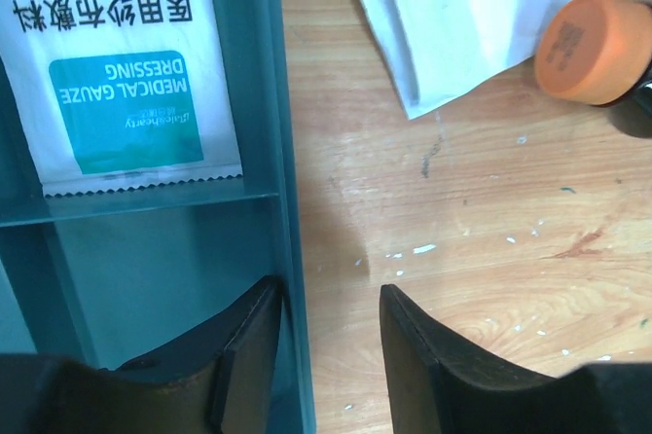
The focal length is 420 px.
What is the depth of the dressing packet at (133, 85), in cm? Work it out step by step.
True size ≈ 5.8 cm
Endpoints: (16, 98), (224, 75)
Size in pixels = √((224 − 16)² + (98 − 75)²) = 209 px
Distance = focal length × true size ÷ size in pixels = 420 × 5.8 ÷ 209 = 11.7 cm
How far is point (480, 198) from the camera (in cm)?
16.1
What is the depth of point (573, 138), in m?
0.160
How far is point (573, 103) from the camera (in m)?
0.155
